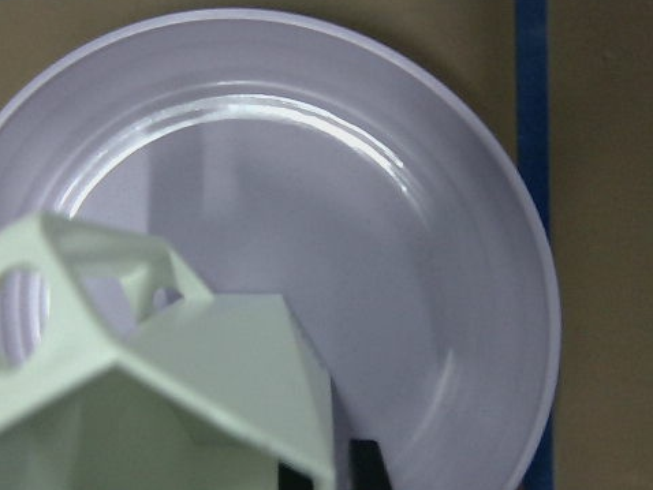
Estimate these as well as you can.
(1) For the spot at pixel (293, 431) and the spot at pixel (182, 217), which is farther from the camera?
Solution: the spot at pixel (182, 217)
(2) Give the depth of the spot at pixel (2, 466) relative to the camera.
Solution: about 14.3cm
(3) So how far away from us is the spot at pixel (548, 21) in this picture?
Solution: about 20.2cm
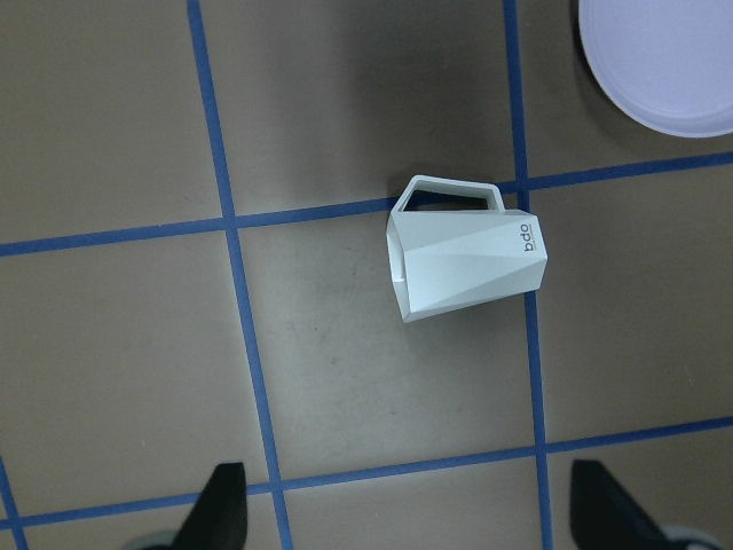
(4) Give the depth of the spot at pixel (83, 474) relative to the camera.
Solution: about 46.6cm
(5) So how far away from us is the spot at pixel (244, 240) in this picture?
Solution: about 43.2cm
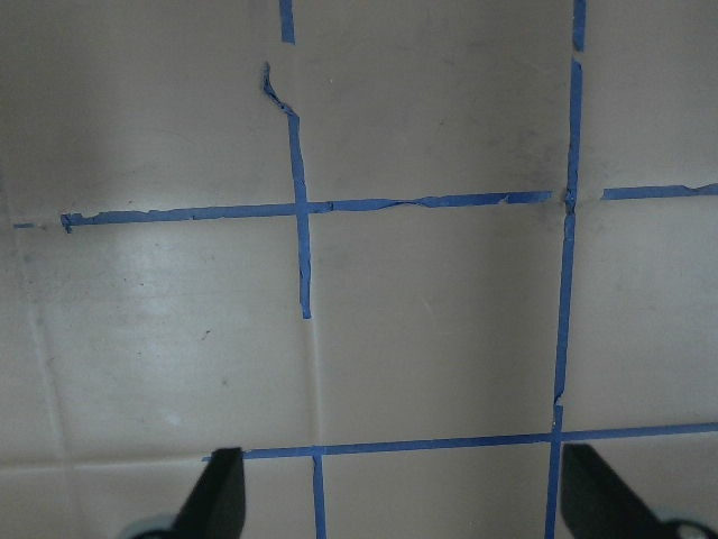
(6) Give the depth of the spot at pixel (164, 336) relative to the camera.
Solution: about 47.3cm
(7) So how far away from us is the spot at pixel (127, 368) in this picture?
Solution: about 48.0cm
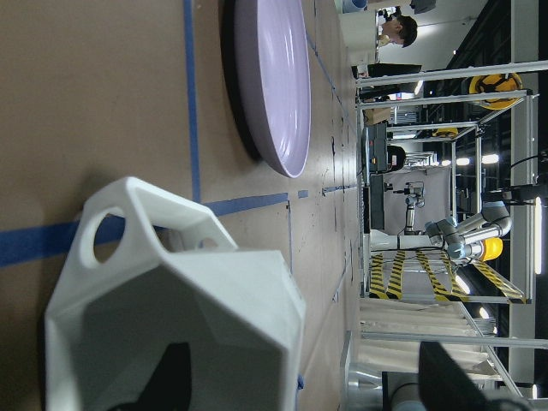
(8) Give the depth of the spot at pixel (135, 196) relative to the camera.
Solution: about 13.7cm
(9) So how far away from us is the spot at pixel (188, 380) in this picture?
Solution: about 13.1cm
